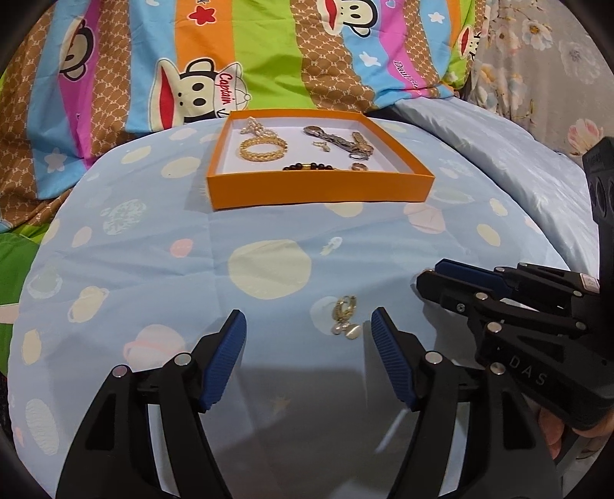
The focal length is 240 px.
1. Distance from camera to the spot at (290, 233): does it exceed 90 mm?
yes
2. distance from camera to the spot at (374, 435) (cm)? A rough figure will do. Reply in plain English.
Relative to the camera, the spot at (374, 435) sits at a depth of 9 cm.
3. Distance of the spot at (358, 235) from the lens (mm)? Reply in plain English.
In this image, the depth of the spot at (358, 235) is roughly 179 mm.
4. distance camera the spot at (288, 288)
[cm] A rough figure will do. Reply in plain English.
The camera is separated from the spot at (288, 288) by 14 cm.
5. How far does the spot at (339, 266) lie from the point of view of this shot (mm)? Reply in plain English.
The estimated depth of the spot at (339, 266) from the camera is 158 mm.
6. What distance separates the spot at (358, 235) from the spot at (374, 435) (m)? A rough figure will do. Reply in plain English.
Measured point to point, the spot at (358, 235) and the spot at (374, 435) are 0.14 m apart.
